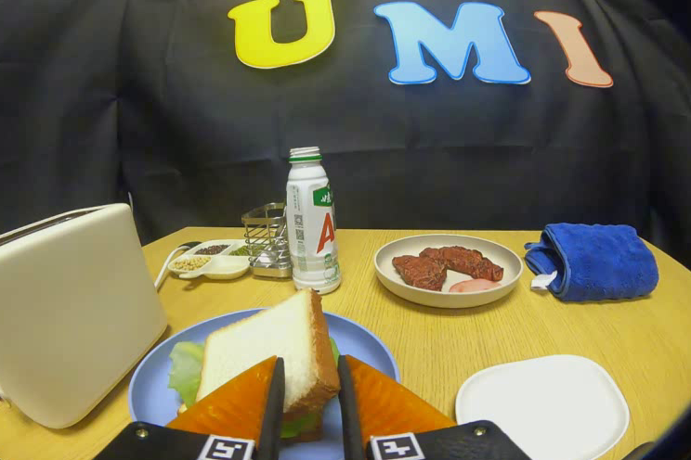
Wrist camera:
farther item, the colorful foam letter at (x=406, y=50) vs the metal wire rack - the colorful foam letter
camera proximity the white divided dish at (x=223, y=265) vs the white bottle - the white bottle
